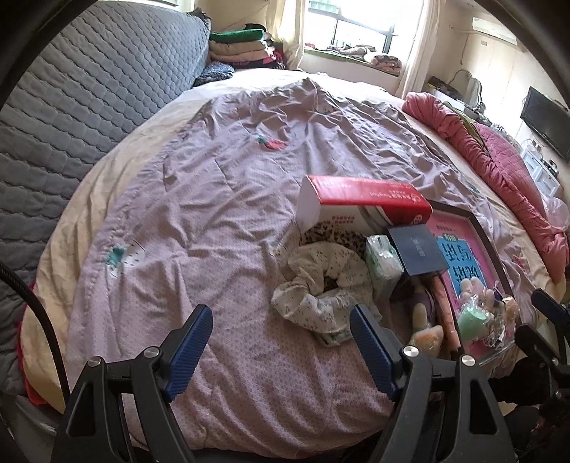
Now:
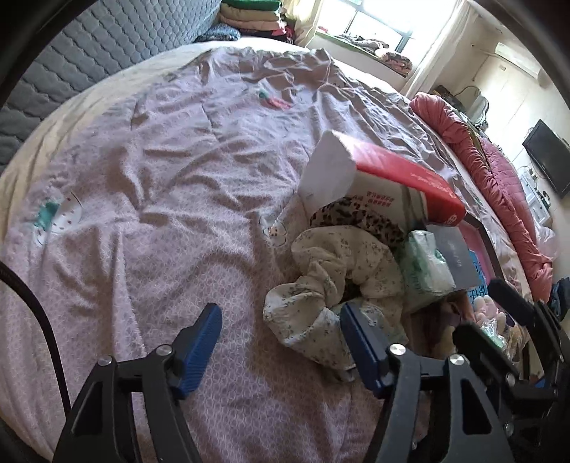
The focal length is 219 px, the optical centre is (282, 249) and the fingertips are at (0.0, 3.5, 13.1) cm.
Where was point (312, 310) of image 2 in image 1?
[301, 296]
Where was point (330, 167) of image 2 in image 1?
[308, 203]
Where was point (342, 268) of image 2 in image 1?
[317, 269]
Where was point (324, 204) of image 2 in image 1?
[307, 229]
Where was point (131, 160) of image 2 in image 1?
[173, 214]
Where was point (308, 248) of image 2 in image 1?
[296, 260]
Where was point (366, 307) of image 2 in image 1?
[339, 293]
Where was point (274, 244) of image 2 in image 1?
[278, 260]
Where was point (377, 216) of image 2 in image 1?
[342, 231]
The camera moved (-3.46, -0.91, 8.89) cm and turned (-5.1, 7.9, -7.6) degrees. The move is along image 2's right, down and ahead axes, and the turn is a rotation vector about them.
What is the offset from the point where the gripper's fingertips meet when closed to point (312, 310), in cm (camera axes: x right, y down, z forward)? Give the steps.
In image 1: (301, 296)
Lens distortion: small
Without the rotation = (301, 296) rotated by (5.1, -7.9, 7.6) degrees = (266, 276)
Parallax in x = 266 - 312 = -46 px
Pixels from centre = 266 - 282 = -16 px
Depth = (focal length * move right - pixels from centre * move ahead) / parallax = (219 * (-3.46) - (-16) * 8.89) / (-46) = (-757.74 - (-142.24)) / (-46) = -615.5 / (-46) = 13.4 cm
Right of the camera ≈ 1.9 cm
Down from the camera ≈ 3.9 cm
Offset = (right, down, depth) - fingertips = (1.9, 3.9, 13.4) - (0.0, 3.5, 13.1) = (1.9, 0.4, 0.3) cm
If I closed now, would that point be between the fingertips? yes
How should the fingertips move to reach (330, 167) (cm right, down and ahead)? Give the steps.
In image 1: (308, 203)
Lens distortion: small
Without the rotation = (308, 203) rotated by (5.1, -7.9, 7.6) degrees = (285, 185)
Parallax in x = 285 - 330 = -45 px
Pixels from centre = 285 - 282 = 3 px
Depth = (focal length * move right - pixels from centre * move ahead) / parallax = (219 * (-3.46) - 3 * 8.89) / (-45) = (-757.74 - 26.67) / (-45) = -784.41 / (-45) = 17.4 cm
Right of the camera ≈ 4.0 cm
Down from the camera ≈ -6.9 cm
Offset = (right, down, depth) - fingertips = (4.0, -6.9, 17.4) - (0.0, 3.5, 13.1) = (4.0, -10.4, 4.3) cm
If I closed now, would that point be between the fingertips? no
